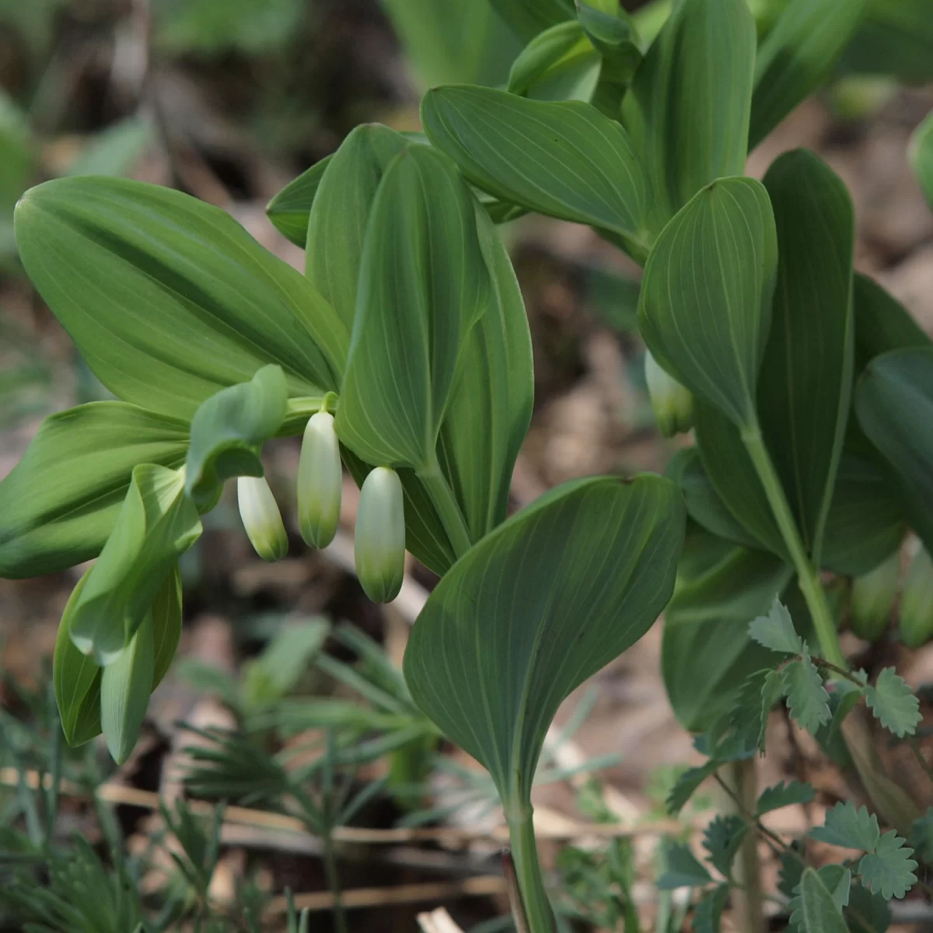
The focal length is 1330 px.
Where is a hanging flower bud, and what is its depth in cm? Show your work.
Position in the image: (381, 536)
Opposite edges: (379, 602), (381, 466)
Size in pixels = √((381 − 379)² + (602 − 466)²) = 136 px
Actual size ≈ 2.1 cm
Distance from the camera = focal length × actual size ÷ size in pixels = 1330 × 2.1 ÷ 136 = 20.5 cm
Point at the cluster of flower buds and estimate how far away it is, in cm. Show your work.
Position in the image: (326, 512)
Opposite edges: (241, 476), (403, 553)
Size in pixels = √((403 − 241)² + (553 − 476)²) = 179 px
Actual size ≈ 2.7 cm
Distance from the camera = focal length × actual size ÷ size in pixels = 1330 × 2.7 ÷ 179 = 20.1 cm
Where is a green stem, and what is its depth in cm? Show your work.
Position in the image: (796, 546)
Opposite edges: (751, 428), (843, 668)
Size in pixels = √((843 − 751)² + (668 − 428)²) = 257 px
Actual size ≈ 4.4 cm
Distance from the camera = focal length × actual size ÷ size in pixels = 1330 × 4.4 ÷ 257 = 22.8 cm
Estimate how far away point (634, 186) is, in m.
0.22
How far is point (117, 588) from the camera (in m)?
0.18
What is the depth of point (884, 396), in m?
0.22
